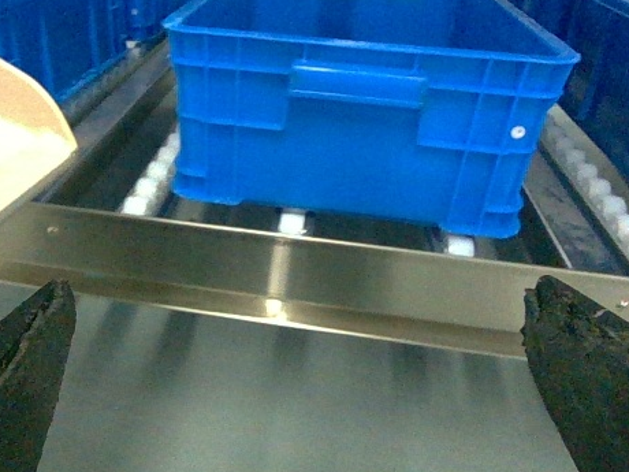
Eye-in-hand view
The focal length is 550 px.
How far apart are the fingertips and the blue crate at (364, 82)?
Looks like 337 millimetres.

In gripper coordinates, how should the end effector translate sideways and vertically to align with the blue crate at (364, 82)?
Move the gripper 77 millimetres to the right and 81 millimetres down.

